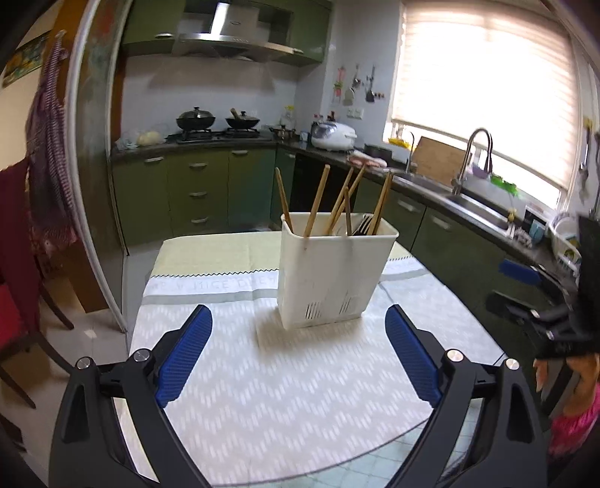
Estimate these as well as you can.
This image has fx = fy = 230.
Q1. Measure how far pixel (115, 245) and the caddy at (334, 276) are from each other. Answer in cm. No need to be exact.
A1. approx 154 cm

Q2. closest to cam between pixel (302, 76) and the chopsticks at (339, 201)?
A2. That's the chopsticks at (339, 201).

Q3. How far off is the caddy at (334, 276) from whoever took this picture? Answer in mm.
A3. It's roughly 278 mm from the lens.

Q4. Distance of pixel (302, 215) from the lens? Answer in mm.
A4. I'd say 289 mm.

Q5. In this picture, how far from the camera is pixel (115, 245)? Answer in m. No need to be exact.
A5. Somewhere near 1.18 m.

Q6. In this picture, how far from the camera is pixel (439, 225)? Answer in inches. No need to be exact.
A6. Approximately 32 in.

